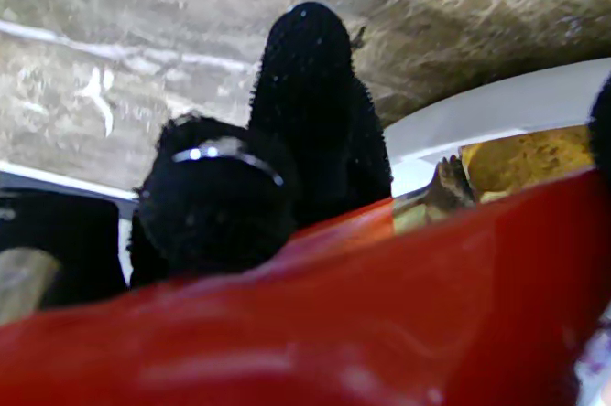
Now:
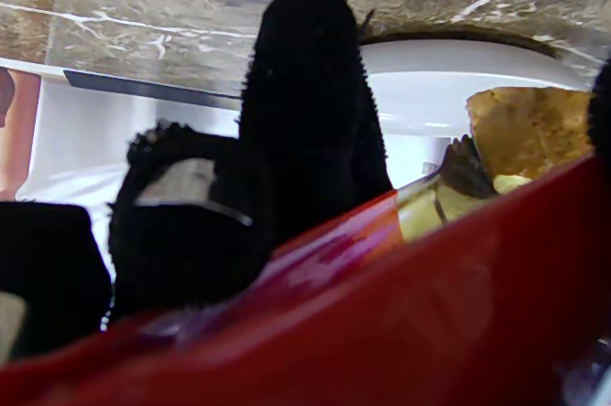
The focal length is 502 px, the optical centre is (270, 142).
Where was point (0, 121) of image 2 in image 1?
out of view
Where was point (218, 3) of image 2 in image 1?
out of view
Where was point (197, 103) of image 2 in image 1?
hidden
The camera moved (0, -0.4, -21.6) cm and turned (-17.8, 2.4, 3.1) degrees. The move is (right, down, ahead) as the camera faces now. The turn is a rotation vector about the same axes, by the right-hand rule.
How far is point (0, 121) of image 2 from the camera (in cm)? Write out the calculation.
In image 1: out of view, so can't triangulate
Estimated depth ≈ 59.5 cm
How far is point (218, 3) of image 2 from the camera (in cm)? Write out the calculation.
In image 1: out of view, so can't triangulate
Estimated depth ≈ 33.3 cm
